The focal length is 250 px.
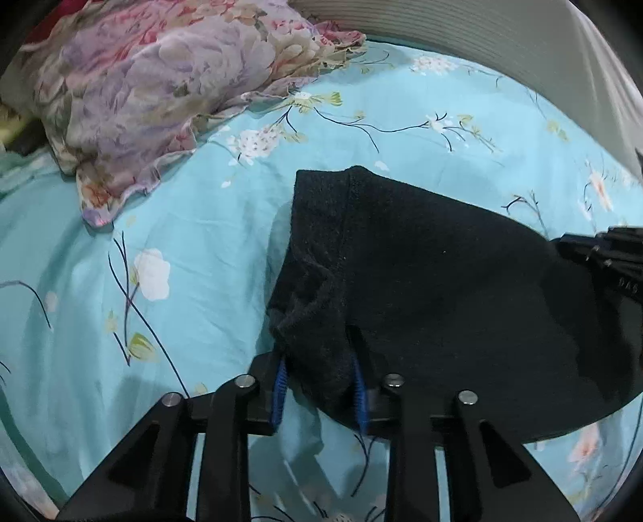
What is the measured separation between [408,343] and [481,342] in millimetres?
49

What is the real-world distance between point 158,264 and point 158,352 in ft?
0.22

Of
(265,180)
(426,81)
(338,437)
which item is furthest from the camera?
(426,81)

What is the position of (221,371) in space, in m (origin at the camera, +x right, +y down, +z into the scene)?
(-0.059, 0.063, 0.134)

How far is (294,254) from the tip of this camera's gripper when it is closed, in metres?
0.04

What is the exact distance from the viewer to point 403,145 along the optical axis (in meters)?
0.22

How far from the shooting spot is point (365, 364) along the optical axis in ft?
0.29

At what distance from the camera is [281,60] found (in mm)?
233

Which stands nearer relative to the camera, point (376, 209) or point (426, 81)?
point (376, 209)

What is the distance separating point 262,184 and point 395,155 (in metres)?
0.13

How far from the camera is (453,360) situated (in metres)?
0.12

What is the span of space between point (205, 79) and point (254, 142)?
10.6 centimetres

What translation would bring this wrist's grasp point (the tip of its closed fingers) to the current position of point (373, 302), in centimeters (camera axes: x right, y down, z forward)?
(3.0, -1.6, 0.0)

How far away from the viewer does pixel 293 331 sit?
0.10 m

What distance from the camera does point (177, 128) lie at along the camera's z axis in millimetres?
206

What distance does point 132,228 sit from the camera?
0.17 m

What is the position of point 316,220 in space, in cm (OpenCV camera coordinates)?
(-0.1, -2.7, 13.5)

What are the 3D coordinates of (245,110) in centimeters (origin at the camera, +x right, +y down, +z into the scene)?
(-8.5, -18.7, 23.9)

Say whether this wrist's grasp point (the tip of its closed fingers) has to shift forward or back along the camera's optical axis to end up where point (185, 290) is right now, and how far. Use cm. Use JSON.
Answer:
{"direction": "forward", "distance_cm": 2.5}

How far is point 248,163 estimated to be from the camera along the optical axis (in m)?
0.21

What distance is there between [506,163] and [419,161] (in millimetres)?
131

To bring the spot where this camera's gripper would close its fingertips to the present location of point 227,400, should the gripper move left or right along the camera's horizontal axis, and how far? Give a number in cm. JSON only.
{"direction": "left", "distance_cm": 2.9}

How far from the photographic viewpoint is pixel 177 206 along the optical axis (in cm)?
18.7

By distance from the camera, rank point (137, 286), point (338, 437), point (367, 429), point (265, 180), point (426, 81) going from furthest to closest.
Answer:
1. point (426, 81)
2. point (265, 180)
3. point (137, 286)
4. point (338, 437)
5. point (367, 429)

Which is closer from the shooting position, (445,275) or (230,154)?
(445,275)

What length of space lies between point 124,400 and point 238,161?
223 millimetres

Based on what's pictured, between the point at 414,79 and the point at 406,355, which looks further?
the point at 414,79
